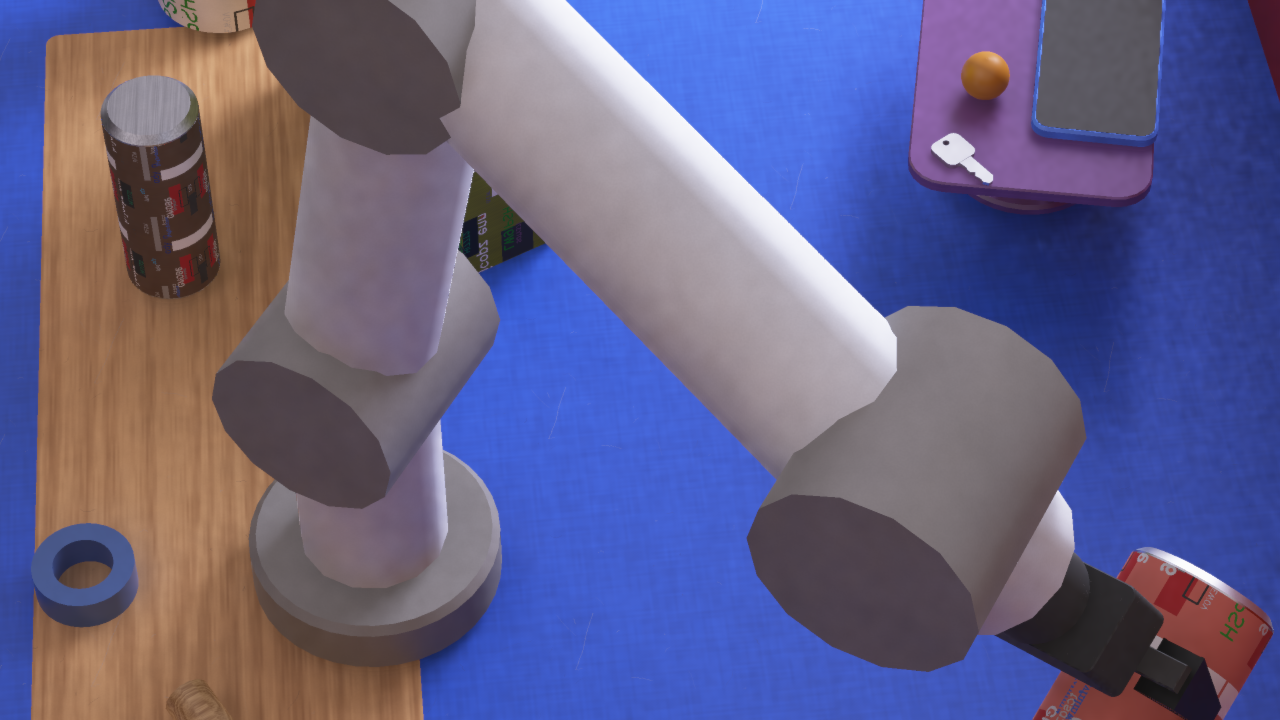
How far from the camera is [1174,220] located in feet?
6.495

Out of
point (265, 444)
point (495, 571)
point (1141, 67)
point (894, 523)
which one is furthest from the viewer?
point (1141, 67)

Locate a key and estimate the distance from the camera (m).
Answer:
[960, 157], 1.889 m

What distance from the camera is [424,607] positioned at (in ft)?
5.774

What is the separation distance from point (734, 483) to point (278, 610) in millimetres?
261

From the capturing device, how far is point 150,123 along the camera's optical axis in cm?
184.4

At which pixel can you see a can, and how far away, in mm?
[161,186], 1864 mm

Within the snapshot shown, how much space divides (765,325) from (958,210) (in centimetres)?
64.0

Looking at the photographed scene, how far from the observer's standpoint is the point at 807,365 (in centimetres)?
135.8

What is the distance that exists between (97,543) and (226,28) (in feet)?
1.297

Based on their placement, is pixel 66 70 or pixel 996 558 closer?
pixel 996 558

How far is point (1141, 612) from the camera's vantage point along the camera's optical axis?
146.3 cm

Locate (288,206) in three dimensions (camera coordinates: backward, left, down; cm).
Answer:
(-198.6, 20.4, -8.9)

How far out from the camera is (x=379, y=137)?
1455mm

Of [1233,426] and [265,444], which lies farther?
[1233,426]

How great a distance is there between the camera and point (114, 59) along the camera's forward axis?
6.770 feet

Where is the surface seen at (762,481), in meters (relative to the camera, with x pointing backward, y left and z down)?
(-1.857, -0.066, 0.066)

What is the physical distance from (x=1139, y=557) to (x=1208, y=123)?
531mm

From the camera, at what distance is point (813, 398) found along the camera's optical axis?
135.4 cm
